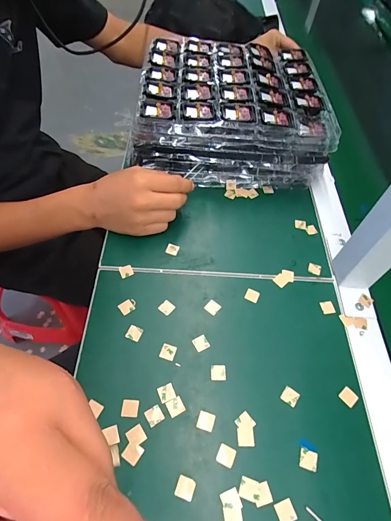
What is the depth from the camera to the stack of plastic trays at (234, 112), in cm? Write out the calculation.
Edge pixels: (130, 131), (341, 131)
Actual size across the line of sight ≈ 34.6 cm
Size in the image = 341 − 130 = 211 px
Focal length ≈ 320 px
Depth = focal length × actual size ÷ size in the image = 320 × 34.6 ÷ 211 = 52.5 cm
